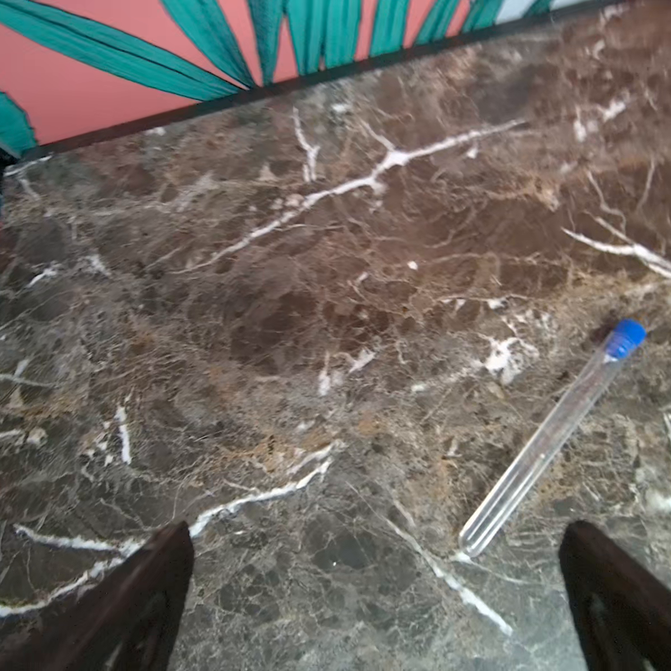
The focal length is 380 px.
[INFO] the test tube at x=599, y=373 distance from fingertips: 197 millimeters
[INFO] the blue stopper distance from fingertips: 202 millimeters
